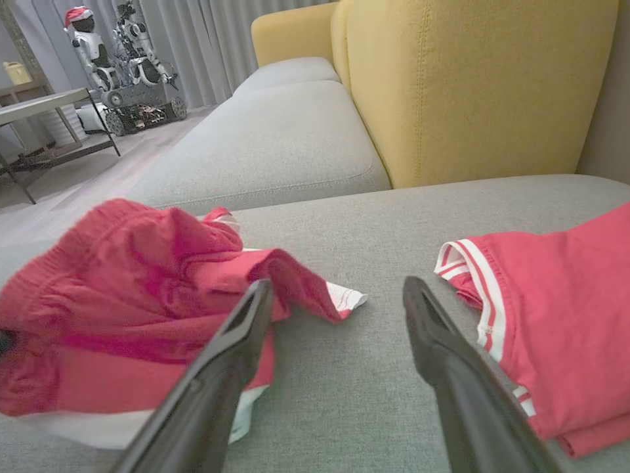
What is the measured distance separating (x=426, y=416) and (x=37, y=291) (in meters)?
0.22

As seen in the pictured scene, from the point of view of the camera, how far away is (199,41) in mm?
3436

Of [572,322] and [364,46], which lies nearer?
[572,322]

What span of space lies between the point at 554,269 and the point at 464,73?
36.1 cm

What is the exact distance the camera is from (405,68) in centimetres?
50.8

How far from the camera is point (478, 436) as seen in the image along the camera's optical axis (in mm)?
57

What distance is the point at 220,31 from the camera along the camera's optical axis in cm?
339.7

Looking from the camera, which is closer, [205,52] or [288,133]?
[288,133]

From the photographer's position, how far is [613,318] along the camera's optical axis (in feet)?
0.58

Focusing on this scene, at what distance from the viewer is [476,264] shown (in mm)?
232

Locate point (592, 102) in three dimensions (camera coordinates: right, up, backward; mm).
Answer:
(433, 210, -483)

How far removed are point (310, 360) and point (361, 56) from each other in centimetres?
94.1

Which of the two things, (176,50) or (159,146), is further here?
(176,50)

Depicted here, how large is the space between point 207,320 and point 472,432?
0.524ft

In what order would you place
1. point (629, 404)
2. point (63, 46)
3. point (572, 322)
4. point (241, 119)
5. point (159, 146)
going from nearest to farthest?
point (629, 404) → point (572, 322) → point (241, 119) → point (159, 146) → point (63, 46)

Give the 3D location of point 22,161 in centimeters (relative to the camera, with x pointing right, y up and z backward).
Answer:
(-216.3, 55.0, -247.6)

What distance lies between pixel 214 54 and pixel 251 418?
13.040ft

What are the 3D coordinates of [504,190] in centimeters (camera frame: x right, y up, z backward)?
(24.5, 6.0, -40.9)

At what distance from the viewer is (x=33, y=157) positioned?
257.4 cm

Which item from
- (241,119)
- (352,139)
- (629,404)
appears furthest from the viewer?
(241,119)

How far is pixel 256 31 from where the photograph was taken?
2.67 m

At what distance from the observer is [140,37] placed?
3041mm

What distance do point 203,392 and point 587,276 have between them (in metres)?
0.25
